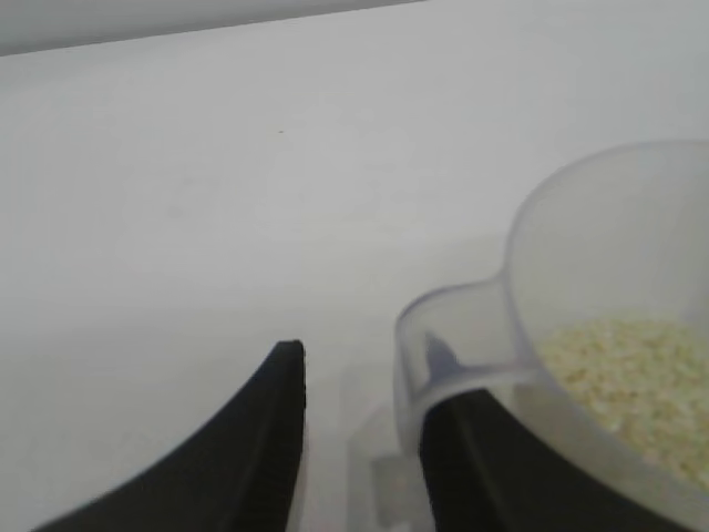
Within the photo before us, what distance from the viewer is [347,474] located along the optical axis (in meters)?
0.157

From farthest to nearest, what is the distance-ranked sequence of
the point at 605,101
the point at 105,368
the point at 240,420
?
the point at 605,101 > the point at 105,368 > the point at 240,420

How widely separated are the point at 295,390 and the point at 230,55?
27.4 cm

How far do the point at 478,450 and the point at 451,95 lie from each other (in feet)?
0.755

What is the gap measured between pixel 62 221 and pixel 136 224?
0.035 meters

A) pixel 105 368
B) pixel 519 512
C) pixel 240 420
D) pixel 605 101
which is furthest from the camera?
pixel 605 101

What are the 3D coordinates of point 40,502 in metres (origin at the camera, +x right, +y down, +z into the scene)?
(-0.090, 0.071, 0.162)

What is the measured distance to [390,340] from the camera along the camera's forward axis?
0.611ft

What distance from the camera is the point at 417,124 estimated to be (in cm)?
26.9

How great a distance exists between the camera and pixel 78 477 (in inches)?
6.55

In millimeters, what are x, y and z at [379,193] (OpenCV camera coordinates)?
(7, -24, 238)

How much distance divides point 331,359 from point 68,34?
0.966 ft

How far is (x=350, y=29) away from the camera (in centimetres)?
34.3

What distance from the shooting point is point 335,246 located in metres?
0.219

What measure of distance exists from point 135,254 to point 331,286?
0.273 feet

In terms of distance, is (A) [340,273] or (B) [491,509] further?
(A) [340,273]

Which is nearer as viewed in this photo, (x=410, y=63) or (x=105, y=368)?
(x=105, y=368)

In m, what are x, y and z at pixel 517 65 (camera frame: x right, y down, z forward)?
(0.081, -0.095, 0.296)

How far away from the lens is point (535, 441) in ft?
0.274

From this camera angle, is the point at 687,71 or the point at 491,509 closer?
the point at 491,509

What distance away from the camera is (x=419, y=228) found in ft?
0.724

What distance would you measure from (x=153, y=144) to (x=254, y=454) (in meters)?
0.235

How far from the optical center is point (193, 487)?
0.069 m
